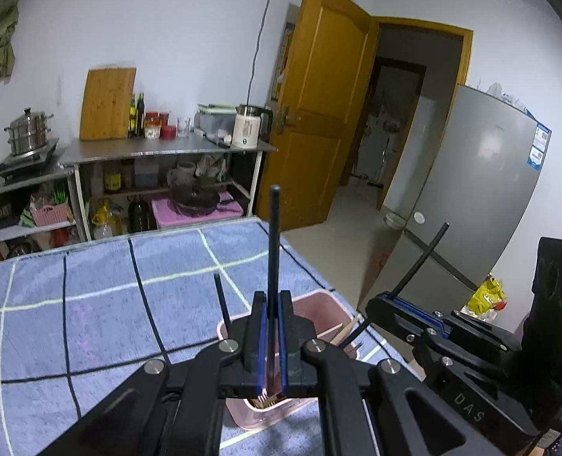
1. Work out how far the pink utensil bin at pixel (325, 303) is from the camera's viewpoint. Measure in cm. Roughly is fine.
29 centimetres.
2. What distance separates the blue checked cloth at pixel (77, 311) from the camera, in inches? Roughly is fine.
11 inches.
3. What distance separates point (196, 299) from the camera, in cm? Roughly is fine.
40 centimetres.
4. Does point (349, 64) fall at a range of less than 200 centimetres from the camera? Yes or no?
Yes.
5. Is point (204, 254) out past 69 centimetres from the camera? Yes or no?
No.
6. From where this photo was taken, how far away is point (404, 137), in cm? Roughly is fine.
254 centimetres.
